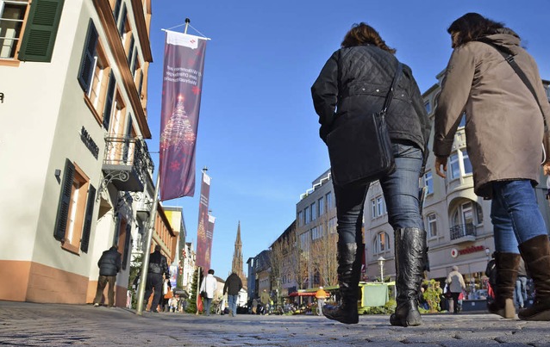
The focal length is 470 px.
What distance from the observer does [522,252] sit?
3525 millimetres

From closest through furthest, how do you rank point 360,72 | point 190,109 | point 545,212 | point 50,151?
point 360,72
point 50,151
point 190,109
point 545,212

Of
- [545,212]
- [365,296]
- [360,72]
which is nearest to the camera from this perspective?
[360,72]

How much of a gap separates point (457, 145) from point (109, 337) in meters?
32.7

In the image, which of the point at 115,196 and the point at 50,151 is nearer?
the point at 50,151

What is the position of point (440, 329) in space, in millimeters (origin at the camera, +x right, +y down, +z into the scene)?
(1049, 986, 2987)

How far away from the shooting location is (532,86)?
3930mm

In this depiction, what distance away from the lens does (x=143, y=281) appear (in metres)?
11.5

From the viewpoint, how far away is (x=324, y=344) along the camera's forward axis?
84.9 inches

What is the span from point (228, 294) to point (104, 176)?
6873 millimetres

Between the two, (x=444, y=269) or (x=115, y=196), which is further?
(x=444, y=269)

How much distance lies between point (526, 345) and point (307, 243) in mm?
59110

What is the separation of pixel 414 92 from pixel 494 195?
1.08m

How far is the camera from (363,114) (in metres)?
3.57

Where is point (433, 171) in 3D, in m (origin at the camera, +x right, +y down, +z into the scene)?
(12.29, -0.13, 36.72)

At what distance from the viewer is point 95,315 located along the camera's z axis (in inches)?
281

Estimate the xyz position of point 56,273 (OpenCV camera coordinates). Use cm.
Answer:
(-483, 221, 1044)

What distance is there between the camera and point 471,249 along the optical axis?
30245 mm

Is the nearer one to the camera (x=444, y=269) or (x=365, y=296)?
(x=365, y=296)

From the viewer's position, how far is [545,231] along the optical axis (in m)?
3.51

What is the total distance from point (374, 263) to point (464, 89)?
40893 millimetres

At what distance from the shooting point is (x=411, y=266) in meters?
3.30

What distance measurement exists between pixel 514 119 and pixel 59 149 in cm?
928
